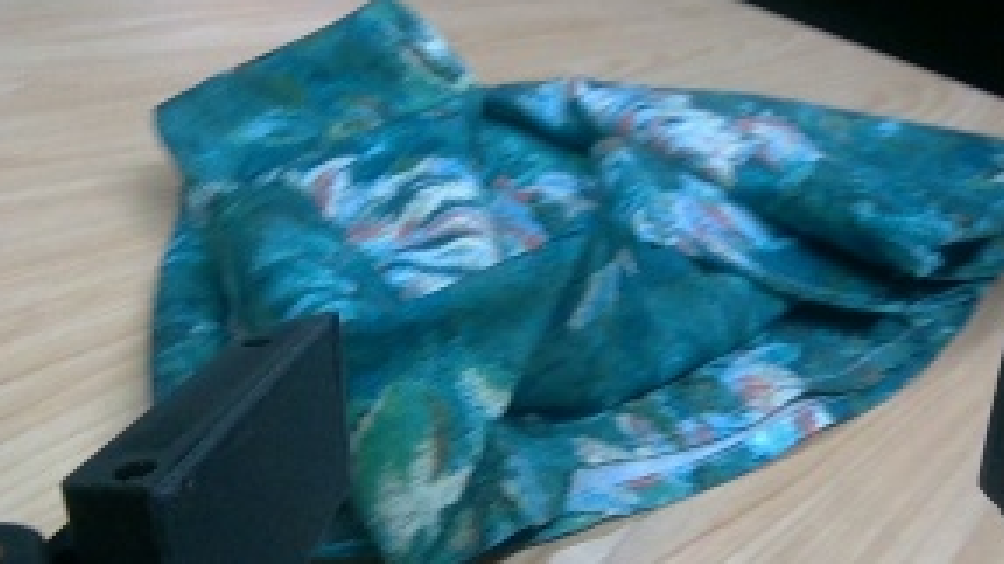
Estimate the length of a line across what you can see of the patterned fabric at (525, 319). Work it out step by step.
Actual span ≈ 19.6 cm
Edges: (172, 239), (879, 399)
Apparent span = √((879 − 172)² + (399 − 239)²) = 725 px
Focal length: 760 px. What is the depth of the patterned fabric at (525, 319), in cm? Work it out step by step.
Depth = focal length × actual span / apparent span = 760 × 19.6 / 725 = 20.5 cm
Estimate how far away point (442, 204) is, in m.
0.18
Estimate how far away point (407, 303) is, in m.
0.15
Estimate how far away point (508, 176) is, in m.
0.28
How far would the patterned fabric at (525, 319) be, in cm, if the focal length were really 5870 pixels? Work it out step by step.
Depth = focal length × actual span / apparent span = 5870 × 19.6 / 725 = 158.7 cm
